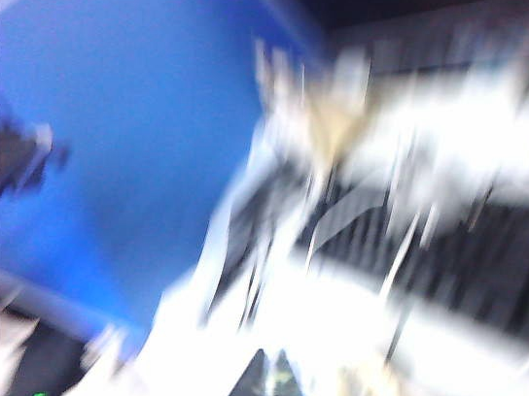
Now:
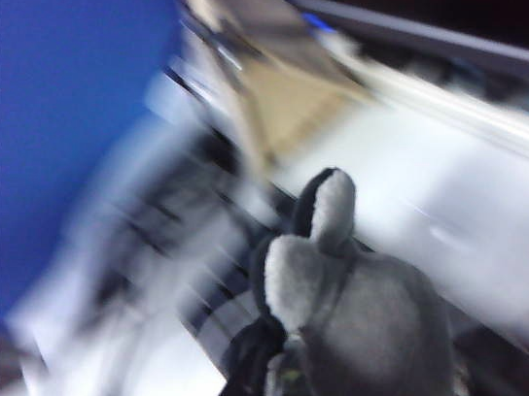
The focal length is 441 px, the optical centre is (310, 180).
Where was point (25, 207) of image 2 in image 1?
[177, 208]
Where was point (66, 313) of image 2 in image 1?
[211, 262]
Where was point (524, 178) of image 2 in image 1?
[489, 106]
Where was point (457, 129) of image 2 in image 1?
[448, 96]
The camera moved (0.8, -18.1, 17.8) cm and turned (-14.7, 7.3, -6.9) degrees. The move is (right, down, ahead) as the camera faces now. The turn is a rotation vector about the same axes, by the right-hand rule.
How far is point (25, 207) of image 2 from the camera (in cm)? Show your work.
Match in image 1: (177, 208)
Lens distortion: small
Without the rotation = (177, 208) rotated by (14.7, -7.3, 6.9) degrees = (113, 71)
Disparity in y = 71 - 207 = -136 px
Pixels from centre = 71 - 180 = -109 px
Depth = (focal length * move down - pixels from centre * move ahead) / disparity = (441 * (-18.1) - (-109) * 17.8) / (-136) = (-7982.1 - (-1940.2)) / (-136) = -6041.9 / (-136) = 44.4 cm
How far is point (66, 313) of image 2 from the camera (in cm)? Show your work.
Match in image 1: (211, 262)
Lens distortion: small
Without the rotation = (211, 262) rotated by (14.7, -7.3, 6.9) degrees = (149, 133)
Disparity in y = 133 - 313 = -180 px
Pixels from centre = 133 - 180 = -47 px
Depth = (focal length * move down - pixels from centre * move ahead) / disparity = (441 * (-18.1) - (-47) * 17.8) / (-180) = (-7982.1 - (-836.6)) / (-180) = -7145.5 / (-180) = 39.7 cm
